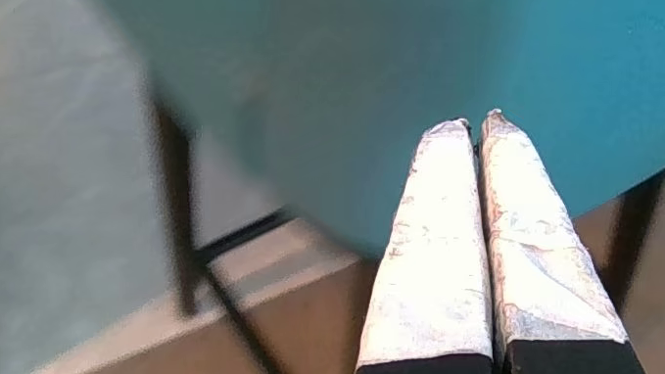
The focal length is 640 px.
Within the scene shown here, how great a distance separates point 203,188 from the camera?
1.05 meters

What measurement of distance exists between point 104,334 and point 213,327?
13.8 centimetres

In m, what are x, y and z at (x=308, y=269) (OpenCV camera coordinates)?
(-0.033, 0.120, 0.951)

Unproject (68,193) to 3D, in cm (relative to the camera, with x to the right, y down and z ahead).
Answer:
(-40.4, 0.9, 105.0)

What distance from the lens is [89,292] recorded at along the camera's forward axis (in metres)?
0.93

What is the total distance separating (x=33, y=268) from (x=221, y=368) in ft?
1.04

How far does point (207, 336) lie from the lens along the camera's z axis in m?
0.88

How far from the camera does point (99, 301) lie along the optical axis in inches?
36.18

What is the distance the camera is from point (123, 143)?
112.0cm

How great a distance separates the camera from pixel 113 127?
1146 millimetres

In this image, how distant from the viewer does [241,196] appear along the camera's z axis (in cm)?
104.1

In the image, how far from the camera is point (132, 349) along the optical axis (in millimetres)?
870

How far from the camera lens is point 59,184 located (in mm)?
1062

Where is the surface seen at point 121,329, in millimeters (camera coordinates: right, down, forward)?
(-274, 187, 891)
